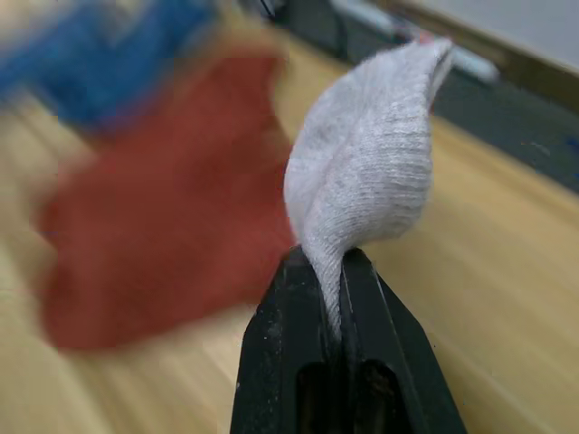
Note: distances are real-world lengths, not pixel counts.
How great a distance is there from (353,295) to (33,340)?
0.156 metres

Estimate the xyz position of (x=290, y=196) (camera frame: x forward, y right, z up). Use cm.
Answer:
(10.1, 0.0, 0.5)

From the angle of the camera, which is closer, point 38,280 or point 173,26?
point 38,280

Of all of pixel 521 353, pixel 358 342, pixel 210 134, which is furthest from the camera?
pixel 210 134

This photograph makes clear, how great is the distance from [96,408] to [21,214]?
115mm

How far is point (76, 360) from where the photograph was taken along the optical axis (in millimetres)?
148

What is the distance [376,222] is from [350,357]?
0.092ft

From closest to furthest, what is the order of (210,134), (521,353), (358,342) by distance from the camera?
1. (358,342)
2. (521,353)
3. (210,134)

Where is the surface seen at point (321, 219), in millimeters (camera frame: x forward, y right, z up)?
(76, 7, -1)

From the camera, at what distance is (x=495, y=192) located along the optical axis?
154 mm

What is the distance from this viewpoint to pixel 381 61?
3.69 inches

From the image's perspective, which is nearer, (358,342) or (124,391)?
(358,342)

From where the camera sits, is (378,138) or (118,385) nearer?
(378,138)

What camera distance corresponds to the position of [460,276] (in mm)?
138

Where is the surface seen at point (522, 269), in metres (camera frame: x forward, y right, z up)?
(0.136, 0.090, -0.021)

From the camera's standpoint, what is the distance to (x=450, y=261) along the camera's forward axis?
0.142 meters

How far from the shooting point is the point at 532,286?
0.133 metres

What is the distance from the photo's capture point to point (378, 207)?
0.074 m

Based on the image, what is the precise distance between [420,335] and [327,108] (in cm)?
7.1

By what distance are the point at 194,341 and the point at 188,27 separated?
0.218 m

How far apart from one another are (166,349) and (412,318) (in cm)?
11.1

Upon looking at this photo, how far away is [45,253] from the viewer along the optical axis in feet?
0.570

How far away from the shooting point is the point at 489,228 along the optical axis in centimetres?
14.6
